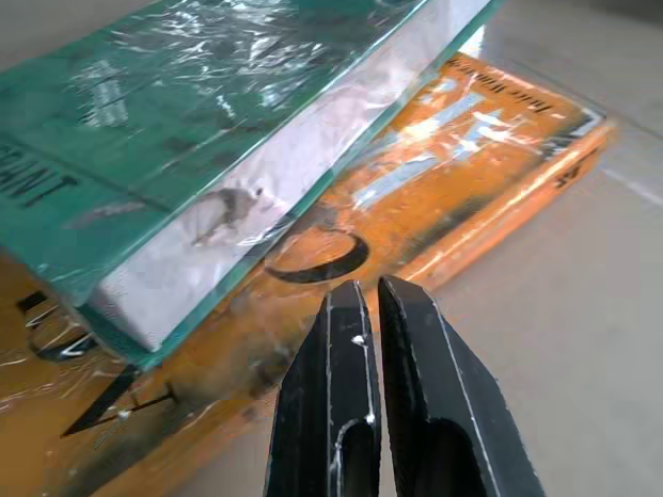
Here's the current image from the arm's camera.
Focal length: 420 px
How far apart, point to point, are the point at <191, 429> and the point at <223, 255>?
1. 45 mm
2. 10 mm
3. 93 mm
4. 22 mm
1
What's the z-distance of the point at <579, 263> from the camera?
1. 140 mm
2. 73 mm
1
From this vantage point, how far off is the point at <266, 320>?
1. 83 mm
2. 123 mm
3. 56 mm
2
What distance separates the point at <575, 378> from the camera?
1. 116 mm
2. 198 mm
1
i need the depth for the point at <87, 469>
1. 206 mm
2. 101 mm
2
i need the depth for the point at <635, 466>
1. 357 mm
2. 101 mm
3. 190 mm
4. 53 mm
2
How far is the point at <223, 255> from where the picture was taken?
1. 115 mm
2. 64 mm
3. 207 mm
1
